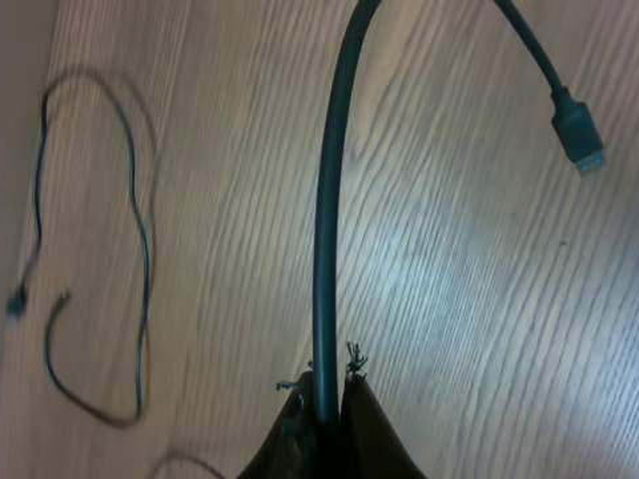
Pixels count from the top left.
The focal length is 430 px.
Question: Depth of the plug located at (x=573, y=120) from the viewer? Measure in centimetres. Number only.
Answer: 34.5

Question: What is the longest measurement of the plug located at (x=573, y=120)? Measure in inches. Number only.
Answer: 2.7

